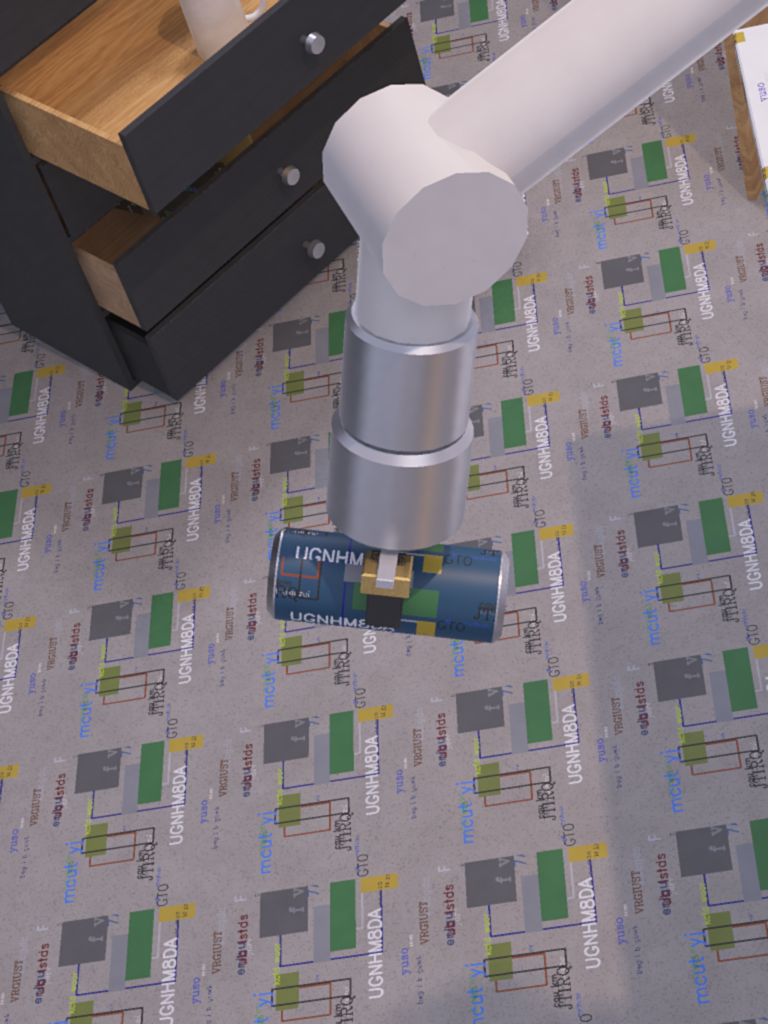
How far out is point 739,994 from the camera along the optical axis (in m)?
2.260

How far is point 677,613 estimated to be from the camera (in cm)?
261.1

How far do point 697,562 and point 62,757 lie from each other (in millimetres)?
830

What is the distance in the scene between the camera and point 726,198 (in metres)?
3.084

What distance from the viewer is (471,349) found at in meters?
1.113

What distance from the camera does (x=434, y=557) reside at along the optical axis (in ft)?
3.952

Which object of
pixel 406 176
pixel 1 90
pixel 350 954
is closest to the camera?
pixel 406 176

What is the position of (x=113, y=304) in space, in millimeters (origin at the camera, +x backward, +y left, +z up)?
(-2980, 376, 288)

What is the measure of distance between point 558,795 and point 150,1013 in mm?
526

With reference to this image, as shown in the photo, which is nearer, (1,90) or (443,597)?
(443,597)

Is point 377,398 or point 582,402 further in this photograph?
point 582,402

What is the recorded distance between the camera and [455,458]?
1.141 m

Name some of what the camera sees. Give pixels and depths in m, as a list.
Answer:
- can [433,603]: 1.198 m

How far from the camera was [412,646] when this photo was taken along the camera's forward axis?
2.675m

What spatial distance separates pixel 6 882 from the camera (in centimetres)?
258.3

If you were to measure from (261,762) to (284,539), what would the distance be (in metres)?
1.436

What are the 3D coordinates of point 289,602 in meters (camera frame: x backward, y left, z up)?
(-1.204, 0.053, -0.051)

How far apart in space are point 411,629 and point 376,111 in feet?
0.991
